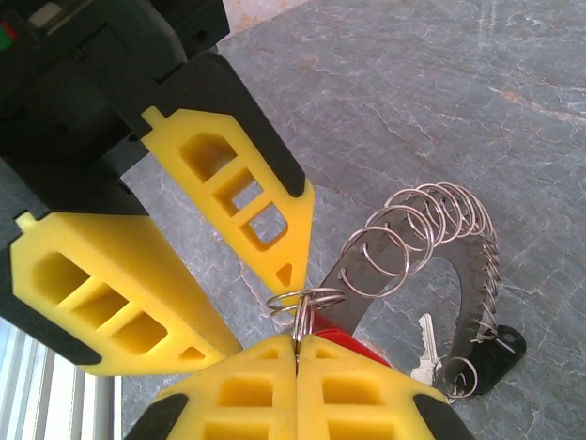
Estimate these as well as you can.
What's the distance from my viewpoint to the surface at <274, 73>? around 0.470 meters
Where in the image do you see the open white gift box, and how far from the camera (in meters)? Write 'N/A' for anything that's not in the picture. N/A
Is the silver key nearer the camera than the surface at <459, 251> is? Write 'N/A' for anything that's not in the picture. no
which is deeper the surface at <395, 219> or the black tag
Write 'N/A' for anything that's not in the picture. the black tag
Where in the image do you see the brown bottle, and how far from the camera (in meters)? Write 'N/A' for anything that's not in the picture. N/A
